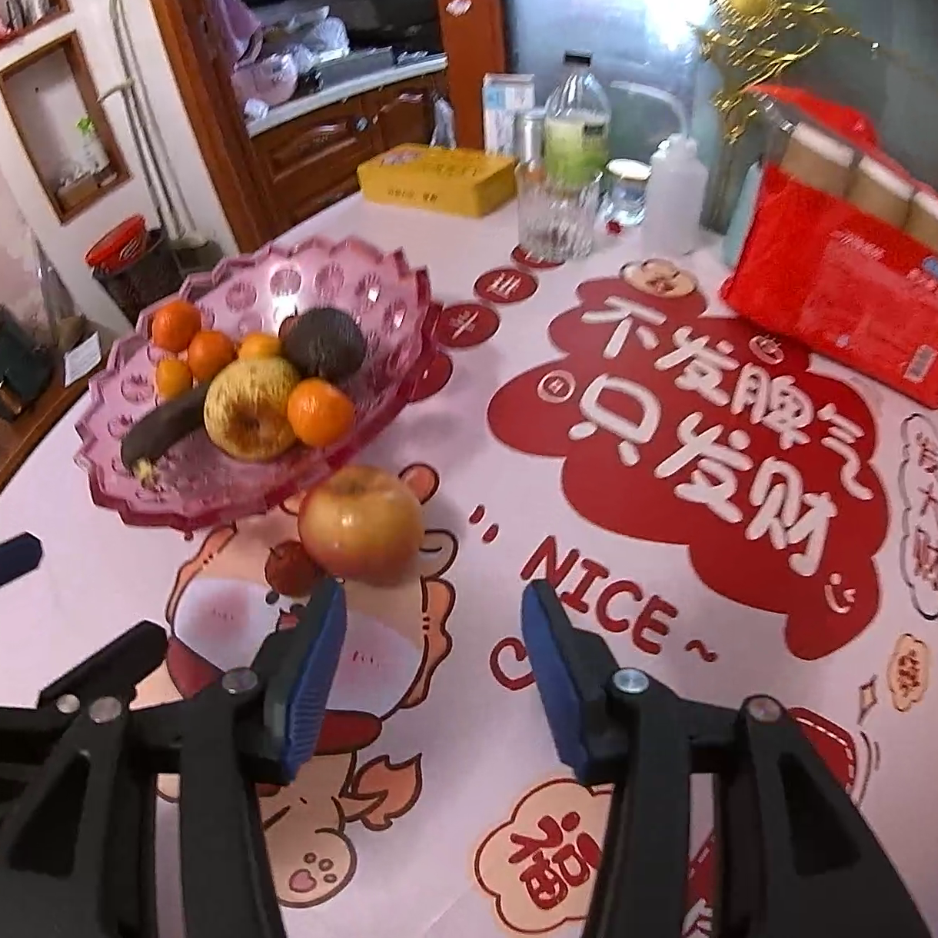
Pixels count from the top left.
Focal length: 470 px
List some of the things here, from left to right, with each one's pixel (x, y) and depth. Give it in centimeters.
1. orange: [173, 327], 31.8 cm
2. orange: [173, 377], 31.9 cm
3. pink glass fruit bowl: [195, 486], 28.3 cm
4. orange: [209, 351], 32.6 cm
5. yellow pear: [245, 415], 27.3 cm
6. orange: [254, 344], 31.0 cm
7. orange: [320, 414], 26.1 cm
8. avocado: [326, 343], 28.6 cm
9. red yellow apple: [363, 523], 22.2 cm
10. yellow box: [457, 181], 45.4 cm
11. green liquid bottle: [578, 111], 38.0 cm
12. small glass jar: [628, 179], 40.9 cm
13. white plastic bottle: [676, 194], 36.4 cm

